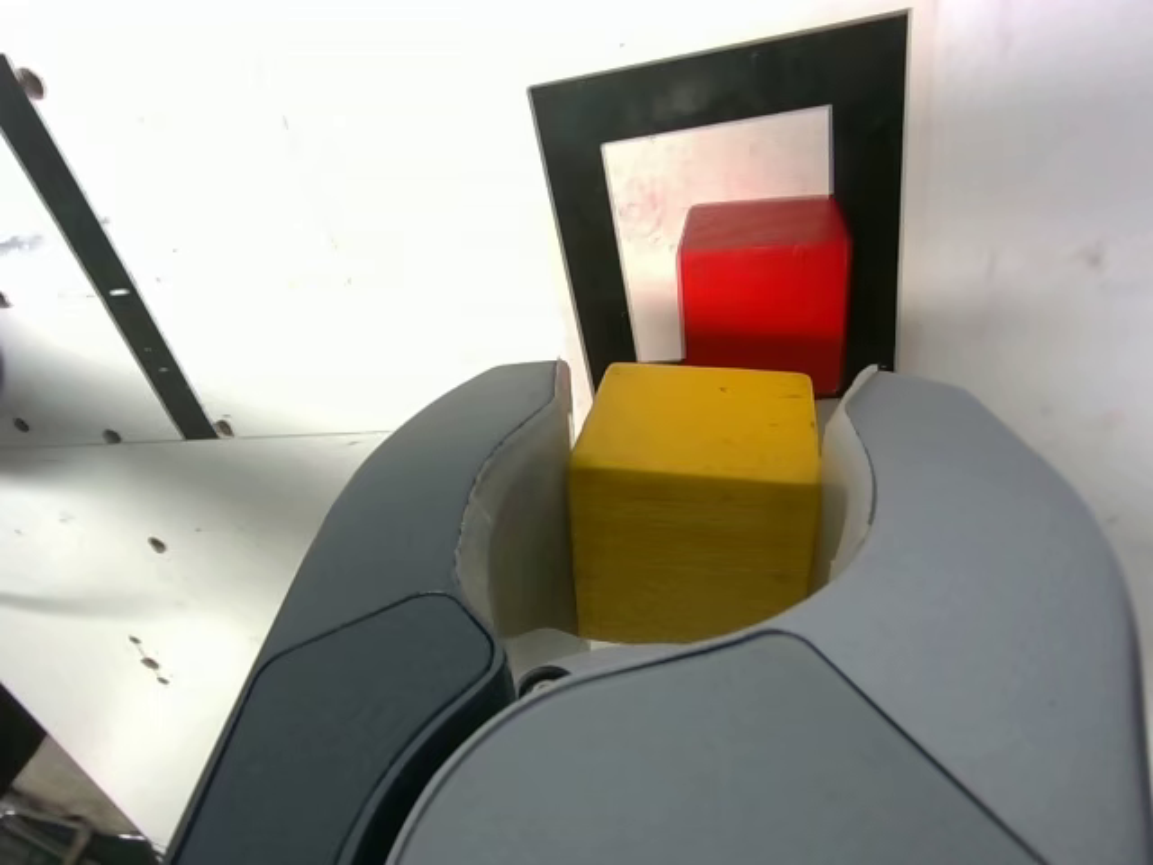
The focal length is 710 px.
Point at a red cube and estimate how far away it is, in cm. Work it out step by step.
Pixel: (762, 265)
Edges: (680, 292), (848, 297)
Span in the image = sqrt((848 - 680)^2 + (297 - 292)^2) = 168 px
Real span ≈ 3.9 cm
Depth = focal length * real span / span in the image = 710 * 3.9 / 168 = 16.5 cm
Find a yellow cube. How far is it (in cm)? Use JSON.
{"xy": [714, 550], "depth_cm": 11.6}
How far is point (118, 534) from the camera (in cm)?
35.9
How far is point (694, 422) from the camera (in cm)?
12.3
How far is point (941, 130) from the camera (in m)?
0.179
